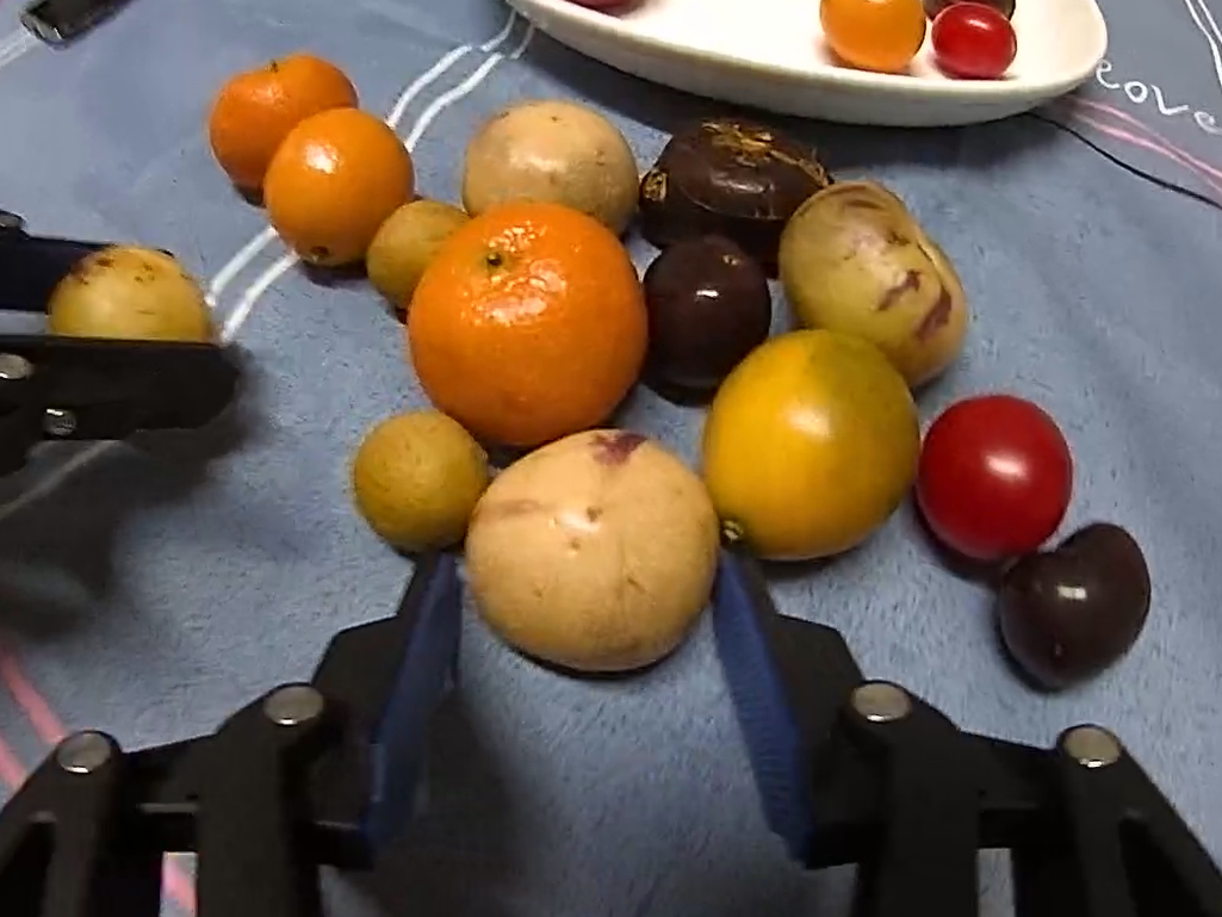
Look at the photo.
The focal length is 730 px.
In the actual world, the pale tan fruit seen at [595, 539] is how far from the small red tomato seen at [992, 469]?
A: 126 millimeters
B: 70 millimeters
B
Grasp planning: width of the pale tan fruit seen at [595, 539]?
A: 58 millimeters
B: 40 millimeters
B
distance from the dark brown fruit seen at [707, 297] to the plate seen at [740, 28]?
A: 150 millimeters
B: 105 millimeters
A
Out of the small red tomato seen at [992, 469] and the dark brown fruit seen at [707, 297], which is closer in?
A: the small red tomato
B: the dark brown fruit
A
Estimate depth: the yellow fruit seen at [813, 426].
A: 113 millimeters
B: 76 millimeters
A
